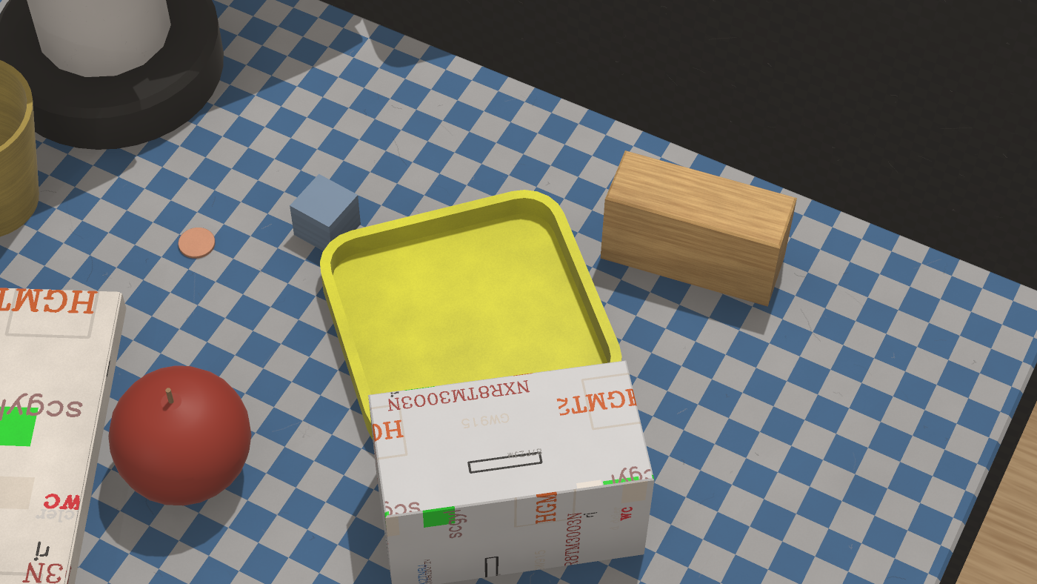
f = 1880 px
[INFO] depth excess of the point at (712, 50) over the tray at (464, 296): 36.5 centimetres
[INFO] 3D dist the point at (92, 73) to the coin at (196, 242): 11.6 centimetres
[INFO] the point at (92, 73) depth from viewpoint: 105.1 centimetres
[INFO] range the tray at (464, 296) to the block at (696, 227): 13.1 centimetres
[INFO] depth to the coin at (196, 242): 102.9 centimetres
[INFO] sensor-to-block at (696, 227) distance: 97.6 centimetres
